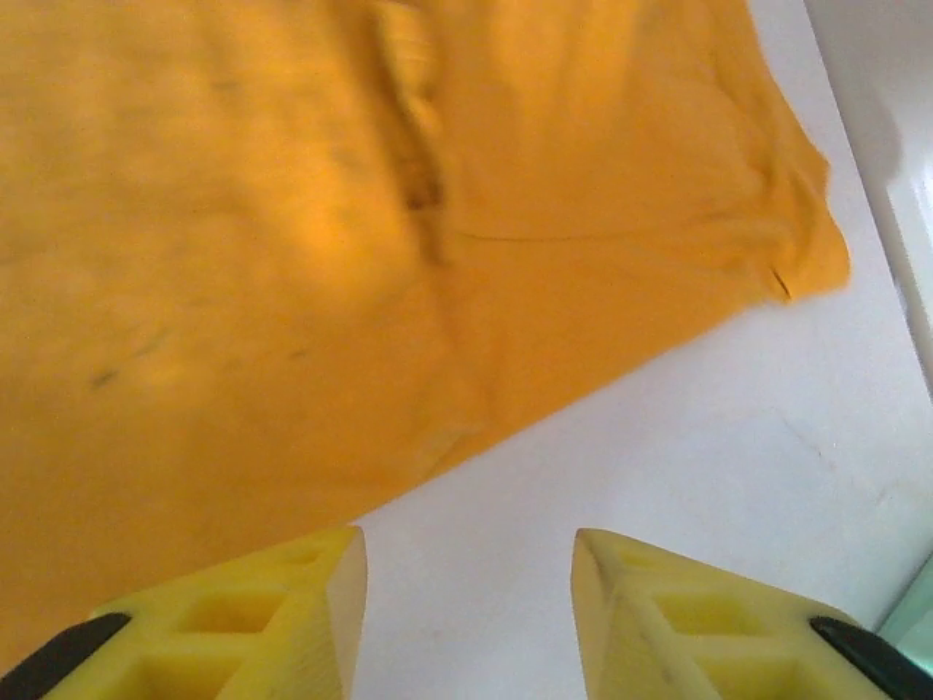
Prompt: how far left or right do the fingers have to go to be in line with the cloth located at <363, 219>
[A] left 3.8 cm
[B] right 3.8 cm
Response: [A] left 3.8 cm

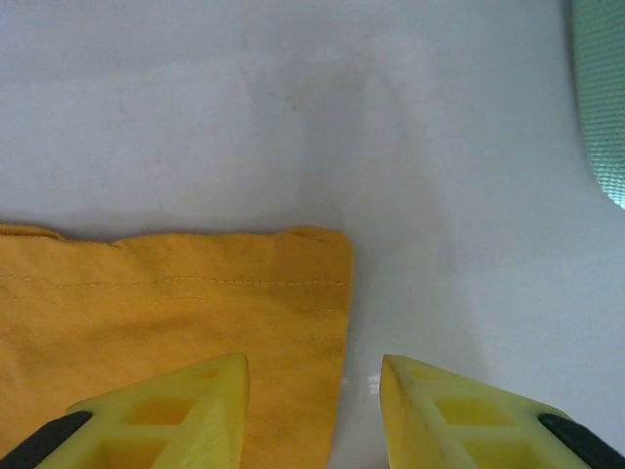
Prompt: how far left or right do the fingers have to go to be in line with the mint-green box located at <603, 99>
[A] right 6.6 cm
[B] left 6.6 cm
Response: [A] right 6.6 cm

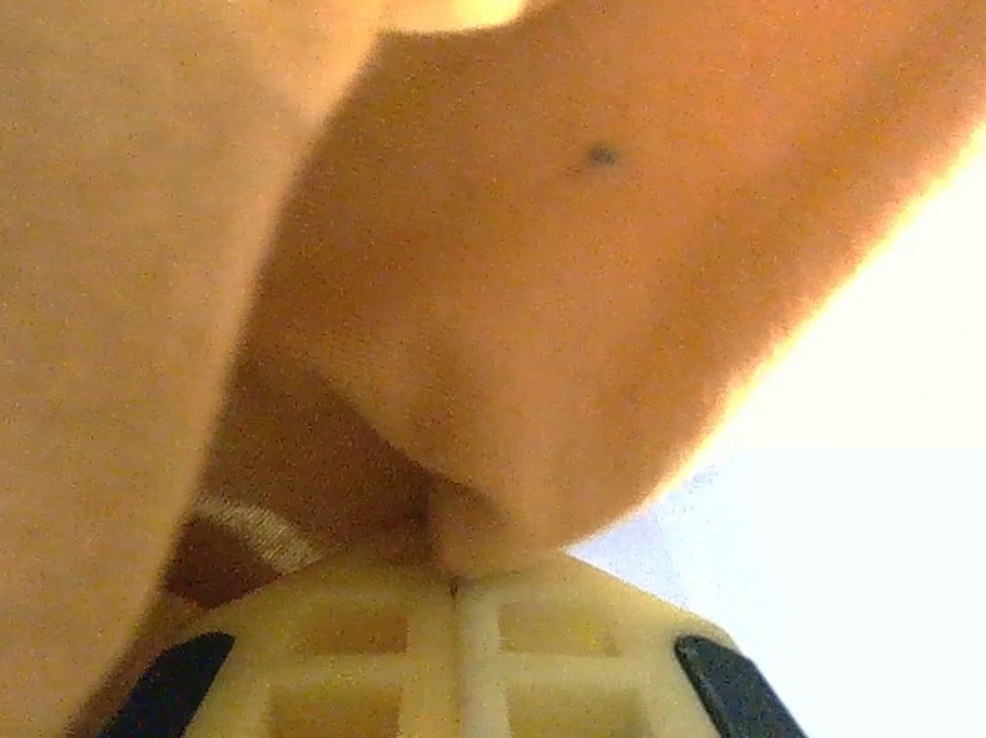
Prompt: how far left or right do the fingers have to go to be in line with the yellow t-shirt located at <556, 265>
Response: Right 1.0 cm

